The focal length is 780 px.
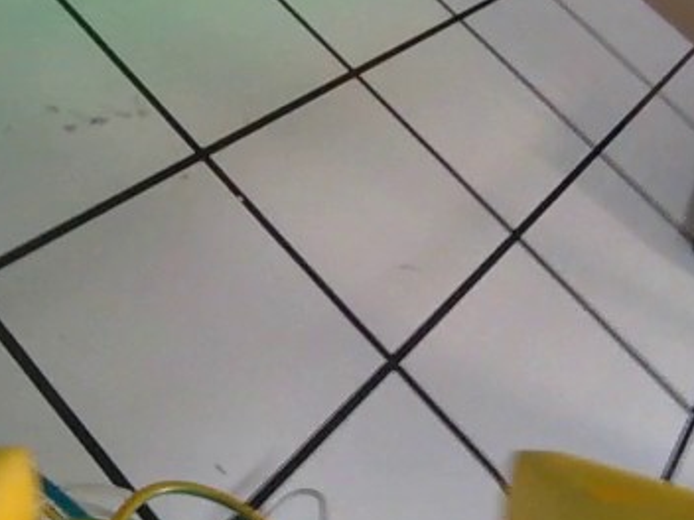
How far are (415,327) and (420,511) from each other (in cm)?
6.5

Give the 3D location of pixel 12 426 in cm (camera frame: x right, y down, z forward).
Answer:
(-8.7, 4.4, 19.9)

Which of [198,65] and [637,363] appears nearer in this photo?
[198,65]

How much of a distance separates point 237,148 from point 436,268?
8.9cm

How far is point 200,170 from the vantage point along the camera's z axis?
275mm

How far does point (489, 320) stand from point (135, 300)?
0.455 feet

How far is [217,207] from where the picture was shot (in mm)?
270

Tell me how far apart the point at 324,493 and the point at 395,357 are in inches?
2.29

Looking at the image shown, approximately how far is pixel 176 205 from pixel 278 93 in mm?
80

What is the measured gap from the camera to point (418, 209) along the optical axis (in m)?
0.321

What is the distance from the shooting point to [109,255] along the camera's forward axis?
0.239 meters

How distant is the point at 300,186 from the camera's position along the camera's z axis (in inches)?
11.63

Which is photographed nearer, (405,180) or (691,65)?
(405,180)

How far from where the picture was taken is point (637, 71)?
1.585 feet

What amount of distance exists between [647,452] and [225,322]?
171 millimetres

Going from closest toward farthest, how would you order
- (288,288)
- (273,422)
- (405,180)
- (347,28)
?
(273,422) < (288,288) < (405,180) < (347,28)

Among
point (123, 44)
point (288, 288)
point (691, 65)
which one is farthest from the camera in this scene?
point (691, 65)

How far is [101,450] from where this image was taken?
8.17 inches

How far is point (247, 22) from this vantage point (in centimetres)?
33.1

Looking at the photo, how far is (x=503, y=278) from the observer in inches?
12.72

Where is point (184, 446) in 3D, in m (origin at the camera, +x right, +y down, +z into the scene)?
(-0.046, 0.052, 0.220)

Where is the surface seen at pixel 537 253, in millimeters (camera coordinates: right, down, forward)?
(80, -3, 343)
